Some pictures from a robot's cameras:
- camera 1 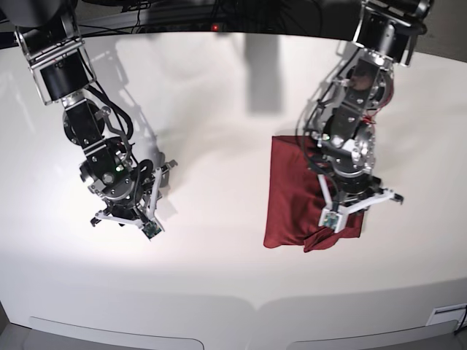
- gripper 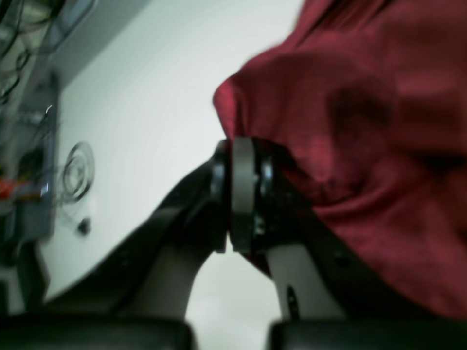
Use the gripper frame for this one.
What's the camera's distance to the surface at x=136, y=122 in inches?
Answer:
The depth of the surface at x=136, y=122 is 13.3 inches.
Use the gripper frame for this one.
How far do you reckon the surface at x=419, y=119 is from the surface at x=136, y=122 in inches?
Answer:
The surface at x=419, y=119 and the surface at x=136, y=122 are 11.9 inches apart.
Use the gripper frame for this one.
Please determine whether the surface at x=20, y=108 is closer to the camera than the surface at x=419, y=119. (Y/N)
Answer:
N
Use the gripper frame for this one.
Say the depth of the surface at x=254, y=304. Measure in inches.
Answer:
The surface at x=254, y=304 has a depth from the camera of 7.3 inches.
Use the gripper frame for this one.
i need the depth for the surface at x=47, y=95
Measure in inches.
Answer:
The z-distance from the camera to the surface at x=47, y=95 is 23.2 inches.
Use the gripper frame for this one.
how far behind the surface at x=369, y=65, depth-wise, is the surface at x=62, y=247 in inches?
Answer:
The range offset of the surface at x=62, y=247 beyond the surface at x=369, y=65 is 12.5 inches.
